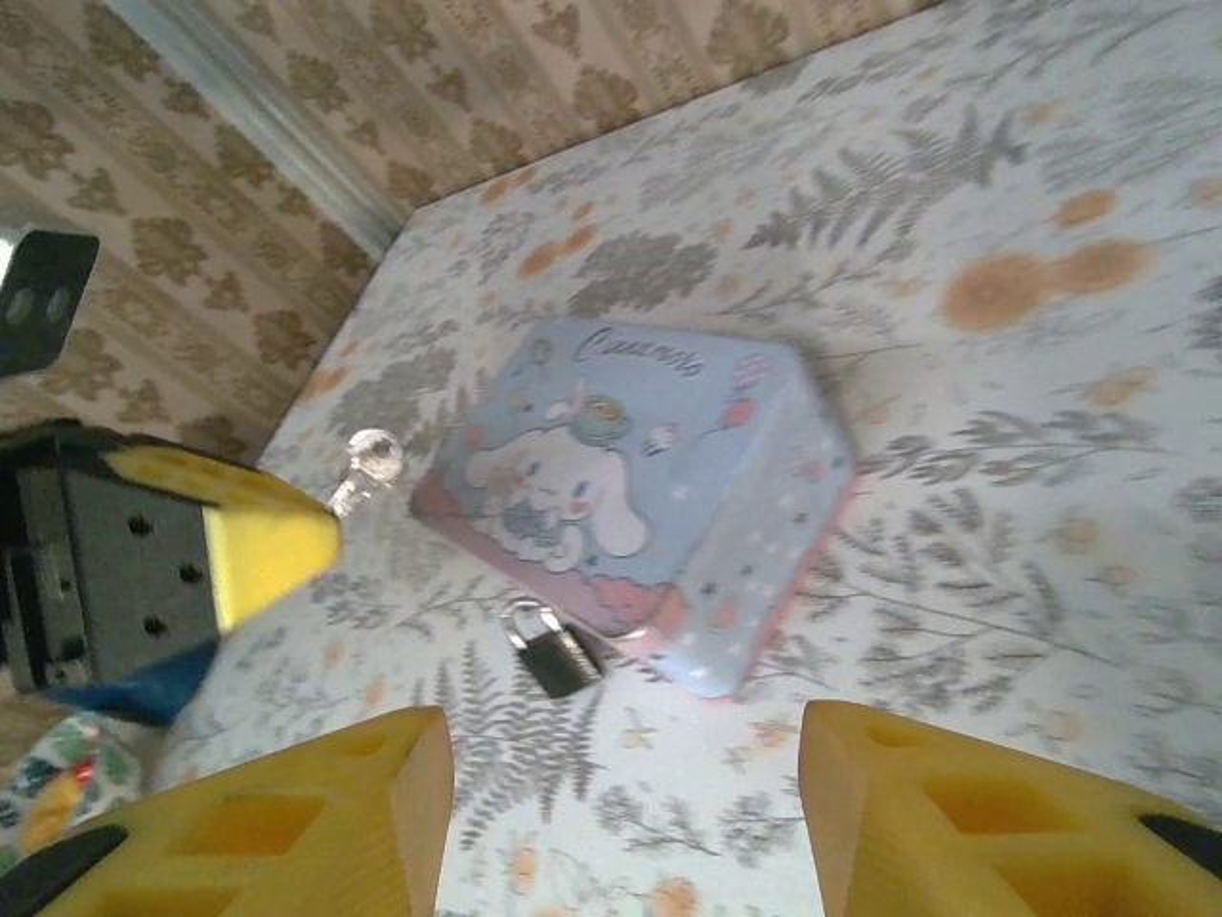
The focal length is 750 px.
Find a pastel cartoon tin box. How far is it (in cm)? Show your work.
Position in the image: (655, 476)
Edge pixels: (562, 613), (729, 339)
Span in the image = sqrt((729 - 562)^2 + (613 - 339)^2) = 321 px
Real span ≈ 12.7 cm
Depth = focal length * real span / span in the image = 750 * 12.7 / 321 = 29.7 cm
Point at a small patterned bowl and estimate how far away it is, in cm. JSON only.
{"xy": [48, 788], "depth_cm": 48.6}
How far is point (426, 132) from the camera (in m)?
0.759
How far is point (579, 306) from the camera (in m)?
0.531
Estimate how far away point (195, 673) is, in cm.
52.9
